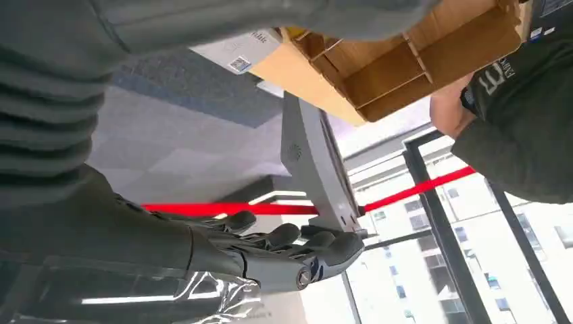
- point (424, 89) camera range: 37.5 centimetres.
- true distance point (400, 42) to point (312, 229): 114.1 centimetres.
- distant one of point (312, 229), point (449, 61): Point (312, 229).
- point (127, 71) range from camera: 138.1 centimetres.
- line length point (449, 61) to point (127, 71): 143.6 centimetres.
